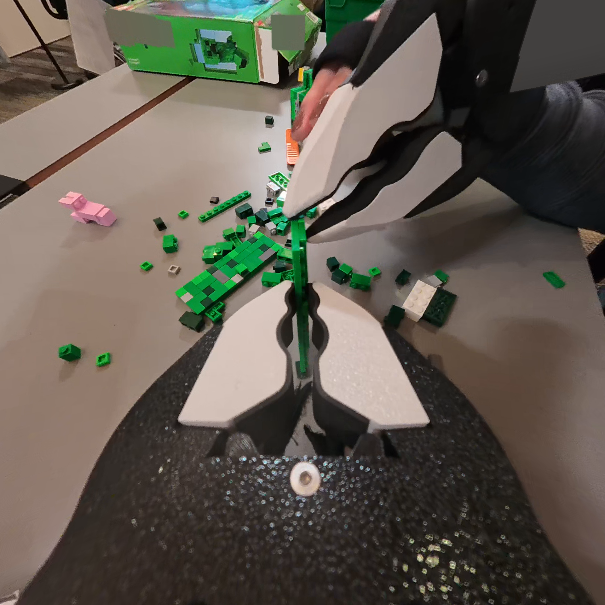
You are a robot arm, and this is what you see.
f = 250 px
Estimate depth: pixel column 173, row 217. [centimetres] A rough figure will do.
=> It's roughly 27 centimetres from the lens.
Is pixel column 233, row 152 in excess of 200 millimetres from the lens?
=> yep
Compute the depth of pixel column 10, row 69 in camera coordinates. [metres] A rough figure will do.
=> Close to 2.41 metres.
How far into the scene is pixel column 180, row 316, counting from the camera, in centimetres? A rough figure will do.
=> It's about 21 centimetres away.
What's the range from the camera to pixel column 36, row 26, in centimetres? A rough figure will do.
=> The camera is 264 centimetres from pixel column 36, row 26.
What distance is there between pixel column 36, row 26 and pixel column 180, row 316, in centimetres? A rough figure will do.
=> They're about 462 centimetres apart.
